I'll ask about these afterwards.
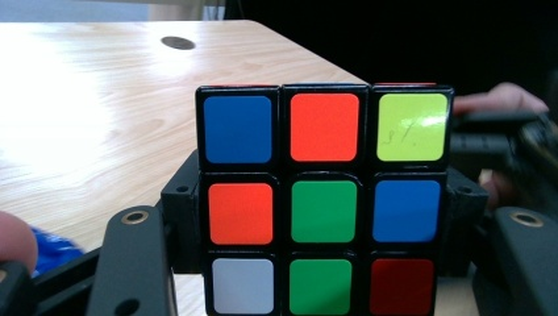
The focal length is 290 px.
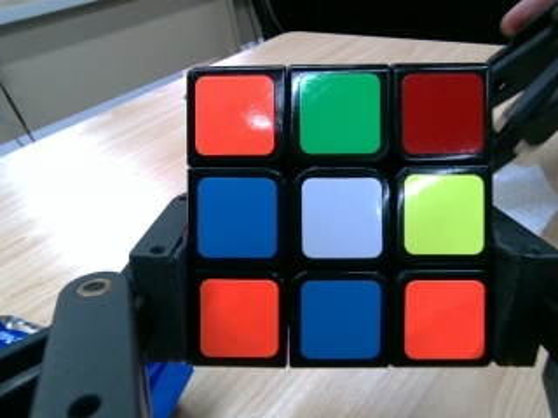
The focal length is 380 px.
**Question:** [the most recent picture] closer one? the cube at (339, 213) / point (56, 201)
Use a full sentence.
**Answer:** Between the cube at (339, 213) and point (56, 201), the one more in the foreground is the cube at (339, 213).

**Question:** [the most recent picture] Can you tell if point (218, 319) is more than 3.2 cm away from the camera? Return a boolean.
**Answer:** True

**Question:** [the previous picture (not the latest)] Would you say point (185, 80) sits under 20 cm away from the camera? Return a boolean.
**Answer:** False

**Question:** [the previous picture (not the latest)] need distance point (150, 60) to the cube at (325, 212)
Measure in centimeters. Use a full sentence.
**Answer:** A straight line from point (150, 60) to the cube at (325, 212) would be 36.9 cm long.

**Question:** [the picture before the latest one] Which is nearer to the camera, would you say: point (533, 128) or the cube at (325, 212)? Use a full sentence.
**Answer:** Of point (533, 128) and the cube at (325, 212), nearest the camera position is the cube at (325, 212).

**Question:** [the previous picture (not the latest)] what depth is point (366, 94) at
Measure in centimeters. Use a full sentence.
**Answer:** Relative to the camera, point (366, 94) sits at a depth of 6.7 cm.

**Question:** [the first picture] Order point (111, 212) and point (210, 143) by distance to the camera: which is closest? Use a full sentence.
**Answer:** Of the two, point (111, 212) and point (210, 143), the one nearest the camera is point (210, 143).

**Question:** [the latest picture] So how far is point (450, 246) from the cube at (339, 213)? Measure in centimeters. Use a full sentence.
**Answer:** The segment joining point (450, 246) and the cube at (339, 213) has a length of 2.3 cm.

